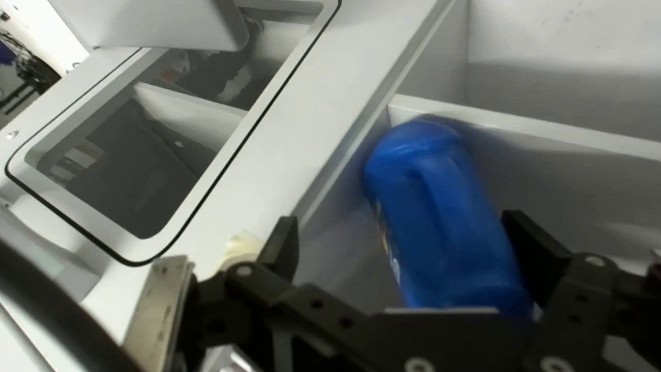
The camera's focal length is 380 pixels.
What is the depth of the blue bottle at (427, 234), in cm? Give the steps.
Actual size ≈ 4.7 cm
Opposite edges: (387, 250), (496, 209)
Apparent size = √((496 − 387)² + (250 − 209)²) = 116 px
Distance from the camera = focal length × actual size ÷ apparent size = 380 × 4.7 ÷ 116 = 15.4 cm
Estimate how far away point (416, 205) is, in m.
0.159
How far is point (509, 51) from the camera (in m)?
0.264
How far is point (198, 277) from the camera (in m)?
0.106
